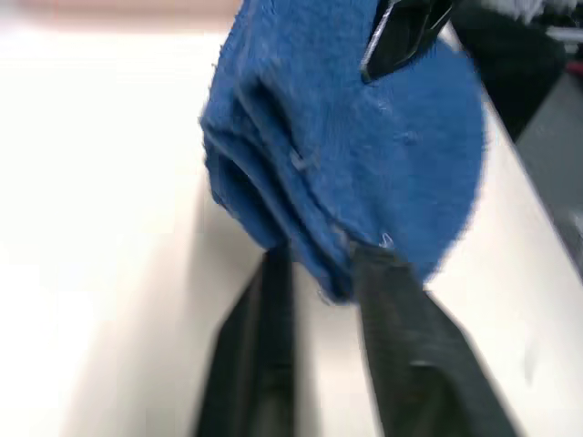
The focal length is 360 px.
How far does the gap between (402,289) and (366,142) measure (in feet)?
0.147

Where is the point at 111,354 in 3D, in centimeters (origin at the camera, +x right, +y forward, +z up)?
(-7.8, 15.4, -5.9)

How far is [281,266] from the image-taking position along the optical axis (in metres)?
0.085

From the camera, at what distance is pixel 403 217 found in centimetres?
10.4

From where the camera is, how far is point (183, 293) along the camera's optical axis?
0.563 feet

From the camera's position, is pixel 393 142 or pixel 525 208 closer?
pixel 393 142

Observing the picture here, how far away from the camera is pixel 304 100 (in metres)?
0.079

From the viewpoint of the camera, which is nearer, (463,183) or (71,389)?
(463,183)

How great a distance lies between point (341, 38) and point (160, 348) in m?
0.140

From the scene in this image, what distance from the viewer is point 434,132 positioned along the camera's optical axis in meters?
0.113

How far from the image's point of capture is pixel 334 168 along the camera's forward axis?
0.089 meters

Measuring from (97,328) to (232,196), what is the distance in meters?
0.112

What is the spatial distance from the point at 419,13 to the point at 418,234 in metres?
0.068

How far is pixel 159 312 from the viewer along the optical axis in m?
0.166

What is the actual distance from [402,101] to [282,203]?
0.052 meters

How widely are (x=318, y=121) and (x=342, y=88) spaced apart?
0.014m

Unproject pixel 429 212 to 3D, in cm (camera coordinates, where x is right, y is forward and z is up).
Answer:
(4.1, 10.7, 0.2)

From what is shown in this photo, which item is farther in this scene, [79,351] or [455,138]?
[79,351]

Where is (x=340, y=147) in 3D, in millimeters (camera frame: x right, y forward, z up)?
(12, 91, 18)

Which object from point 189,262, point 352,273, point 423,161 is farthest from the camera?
point 189,262

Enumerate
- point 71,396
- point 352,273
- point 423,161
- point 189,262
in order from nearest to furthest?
point 352,273, point 423,161, point 71,396, point 189,262

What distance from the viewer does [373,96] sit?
0.102 meters

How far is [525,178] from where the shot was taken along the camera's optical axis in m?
0.229
